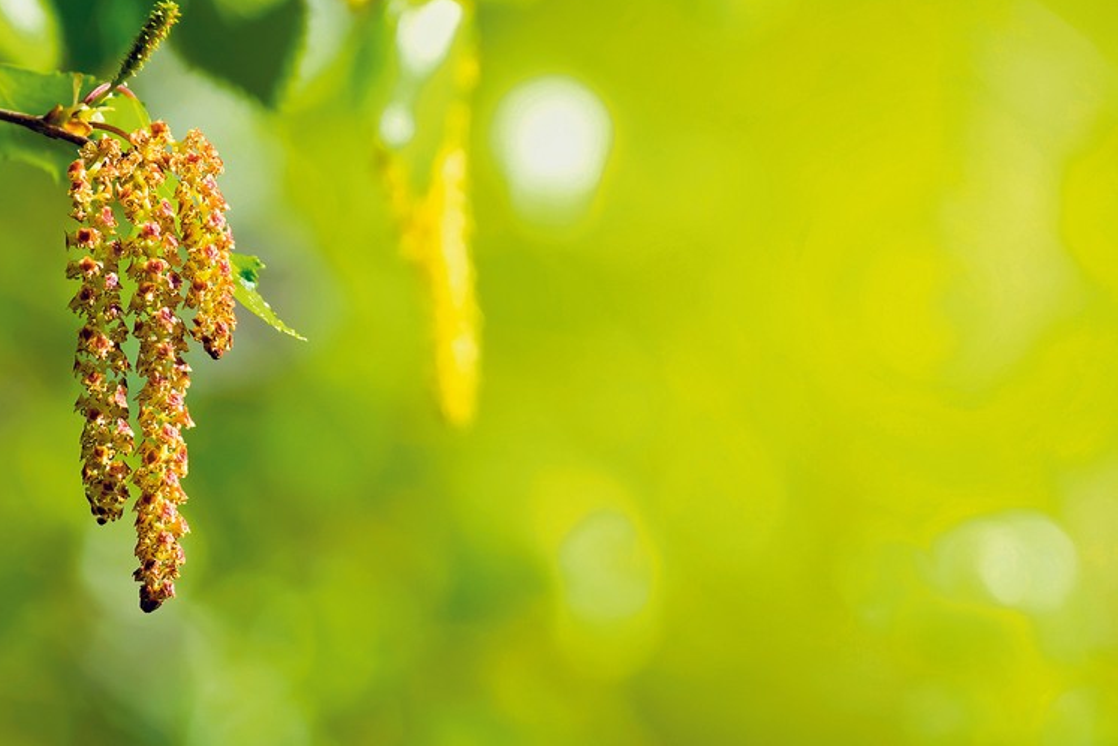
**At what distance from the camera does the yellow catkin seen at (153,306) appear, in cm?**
22.1 centimetres

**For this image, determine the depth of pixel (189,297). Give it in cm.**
22.2 centimetres

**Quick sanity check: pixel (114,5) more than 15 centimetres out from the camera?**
yep

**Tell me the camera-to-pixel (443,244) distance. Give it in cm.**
32.1 centimetres

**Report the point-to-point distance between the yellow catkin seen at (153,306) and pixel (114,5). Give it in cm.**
11.1 centimetres

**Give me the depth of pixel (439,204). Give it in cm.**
31.9 centimetres

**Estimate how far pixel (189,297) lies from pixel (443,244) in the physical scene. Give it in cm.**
10.4 centimetres

